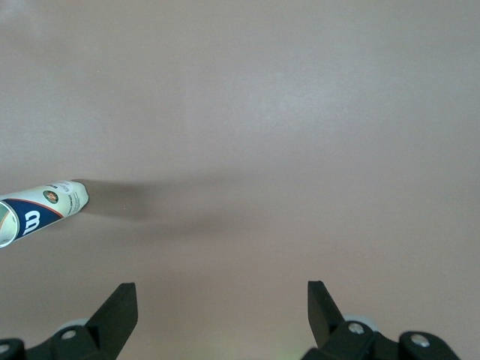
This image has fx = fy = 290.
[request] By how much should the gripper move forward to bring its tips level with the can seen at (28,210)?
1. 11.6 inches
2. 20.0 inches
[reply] 1
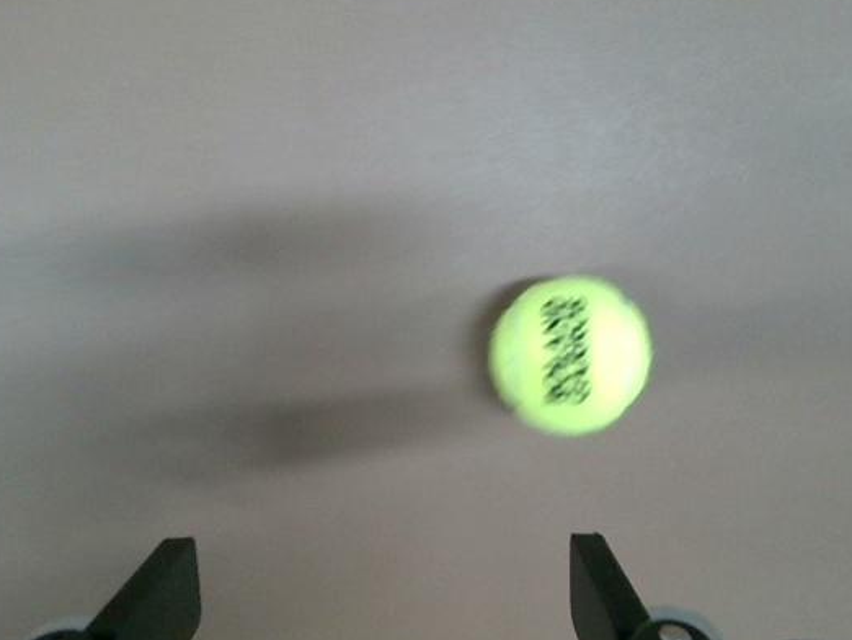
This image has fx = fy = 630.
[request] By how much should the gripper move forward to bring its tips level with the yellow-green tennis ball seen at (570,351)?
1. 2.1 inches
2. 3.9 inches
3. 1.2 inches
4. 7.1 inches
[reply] 2
